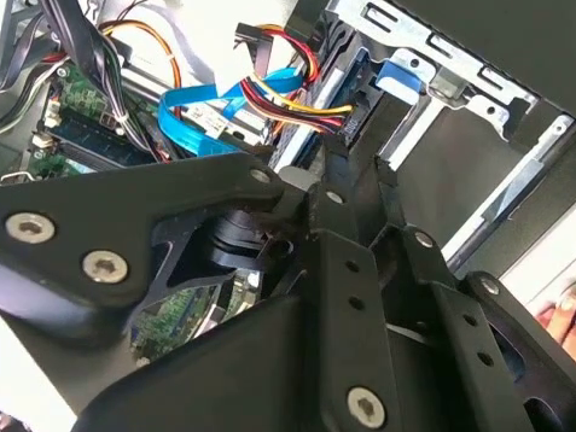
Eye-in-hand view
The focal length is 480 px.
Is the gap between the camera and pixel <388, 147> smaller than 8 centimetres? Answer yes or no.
no
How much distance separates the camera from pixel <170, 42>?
32.9 centimetres
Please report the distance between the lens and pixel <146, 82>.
34.2 centimetres
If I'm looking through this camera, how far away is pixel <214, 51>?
33.1 centimetres
